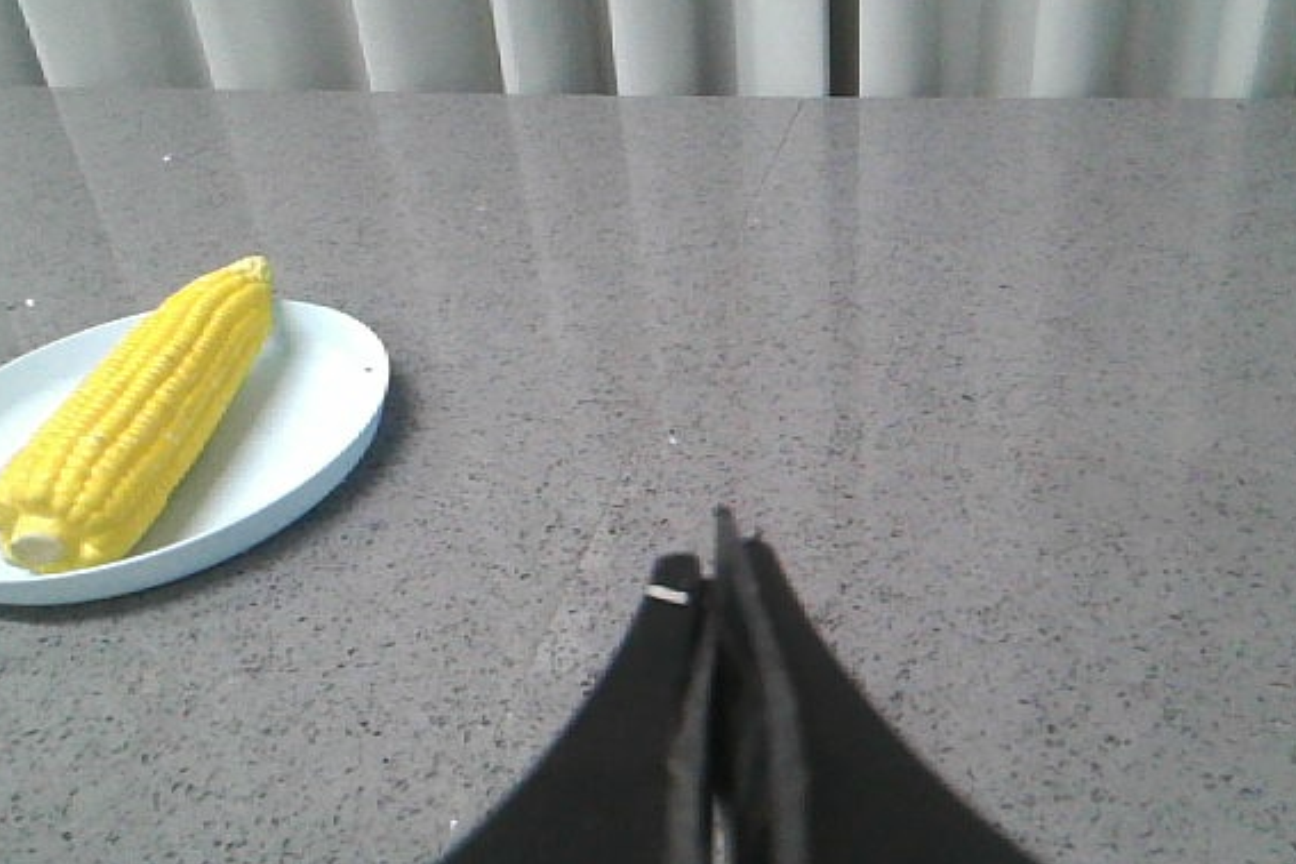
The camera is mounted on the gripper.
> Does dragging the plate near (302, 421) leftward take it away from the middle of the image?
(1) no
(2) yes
2
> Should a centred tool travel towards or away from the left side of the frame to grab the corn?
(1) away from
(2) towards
2
